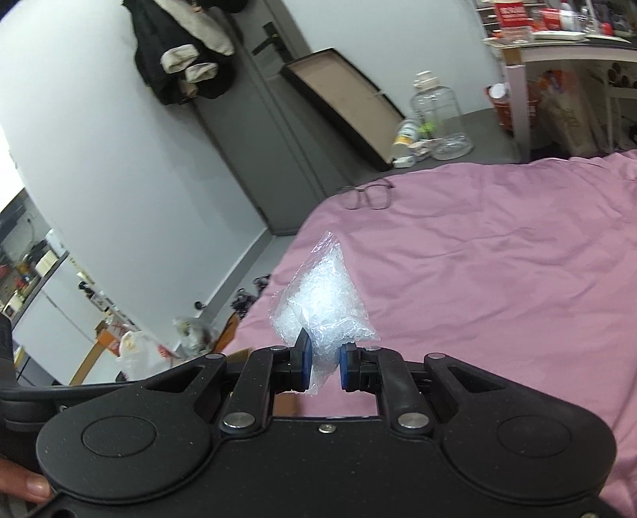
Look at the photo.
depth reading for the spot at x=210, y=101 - 126.8 centimetres.
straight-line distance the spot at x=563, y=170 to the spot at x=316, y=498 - 56.8 centimetres.
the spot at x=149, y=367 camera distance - 118.7 centimetres.
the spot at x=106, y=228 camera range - 104.8 centimetres.
